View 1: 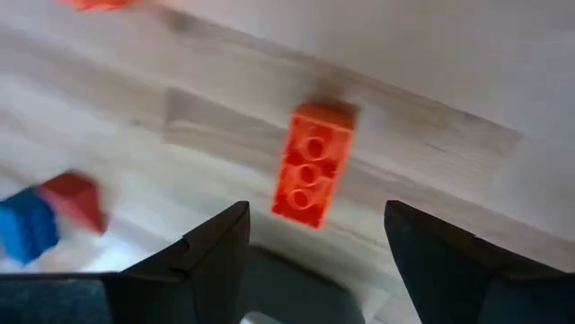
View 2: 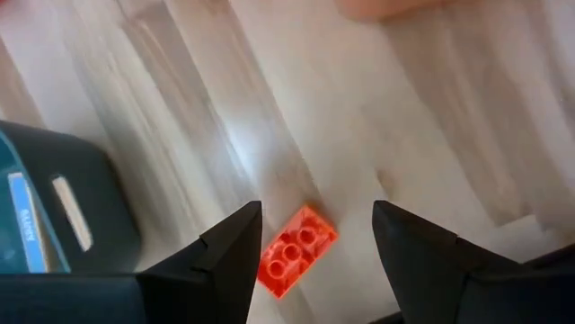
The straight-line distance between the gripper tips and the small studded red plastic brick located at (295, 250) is 10 centimetres.
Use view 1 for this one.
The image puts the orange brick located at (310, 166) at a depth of 15 centimetres.
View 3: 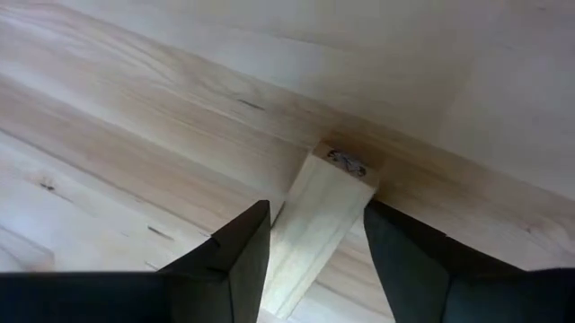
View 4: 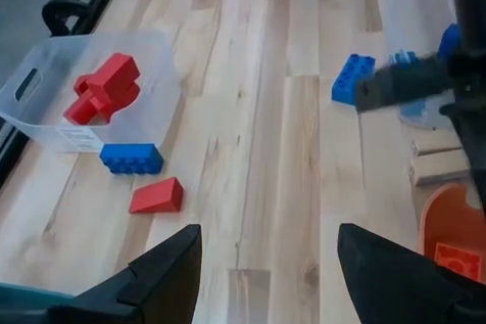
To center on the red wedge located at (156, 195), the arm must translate left.
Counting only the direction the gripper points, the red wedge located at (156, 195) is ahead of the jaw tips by 23 centimetres.
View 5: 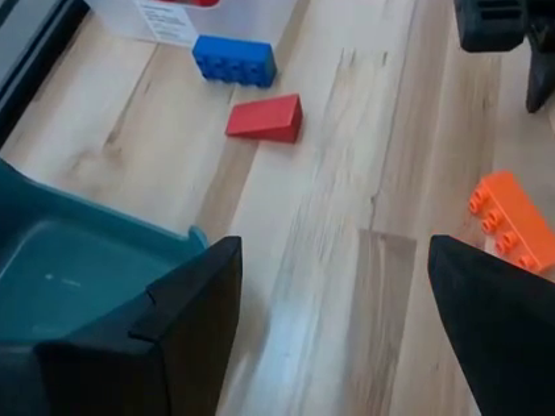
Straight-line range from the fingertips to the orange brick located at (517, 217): 19 centimetres.
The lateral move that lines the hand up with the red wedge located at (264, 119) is 4 centimetres left.
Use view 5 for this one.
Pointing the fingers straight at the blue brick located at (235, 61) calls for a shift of 6 centimetres left and 3 centimetres up.
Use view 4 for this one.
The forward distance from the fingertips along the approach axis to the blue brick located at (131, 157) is 26 centimetres.
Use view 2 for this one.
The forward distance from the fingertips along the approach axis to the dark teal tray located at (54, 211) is 5 centimetres.
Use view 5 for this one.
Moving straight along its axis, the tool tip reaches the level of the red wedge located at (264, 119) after 23 centimetres.
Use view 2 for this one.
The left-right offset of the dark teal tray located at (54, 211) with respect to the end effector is 15 centimetres left.
